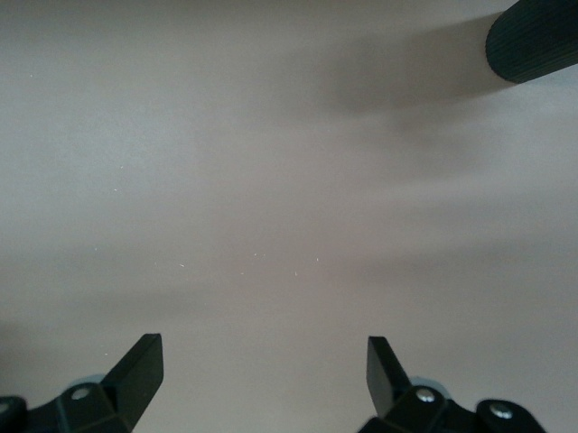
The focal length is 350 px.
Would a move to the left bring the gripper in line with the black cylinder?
No

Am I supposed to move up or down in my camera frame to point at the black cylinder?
Up

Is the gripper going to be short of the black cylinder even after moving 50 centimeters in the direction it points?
No

